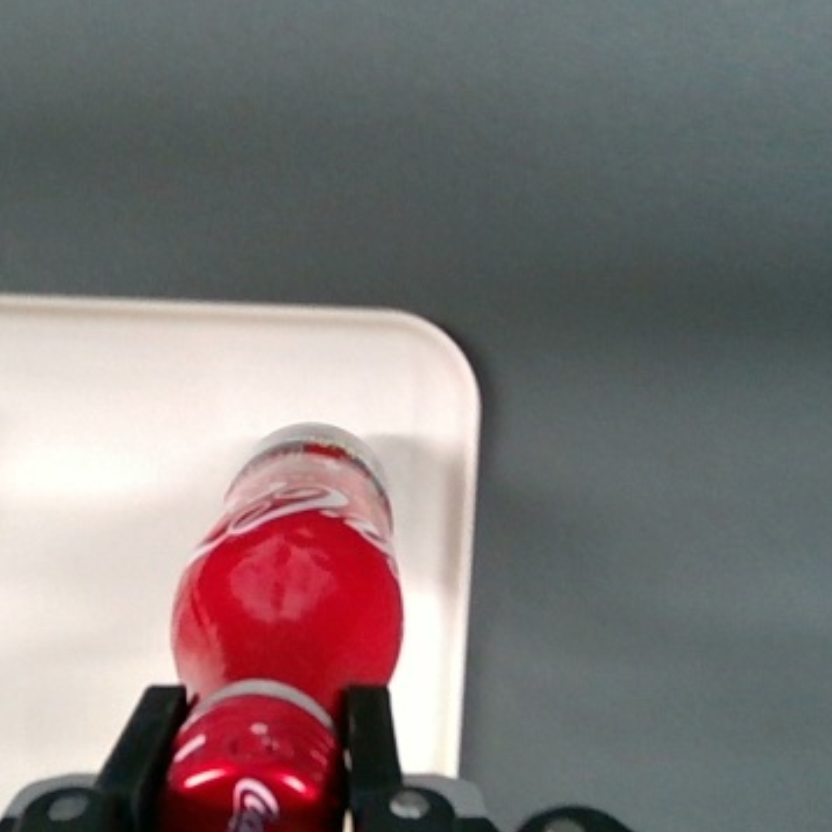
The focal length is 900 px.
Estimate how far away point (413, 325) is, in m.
0.33
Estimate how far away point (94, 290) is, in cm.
34.8
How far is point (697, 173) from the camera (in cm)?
32.5
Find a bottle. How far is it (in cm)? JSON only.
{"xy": [290, 595], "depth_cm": 16.8}
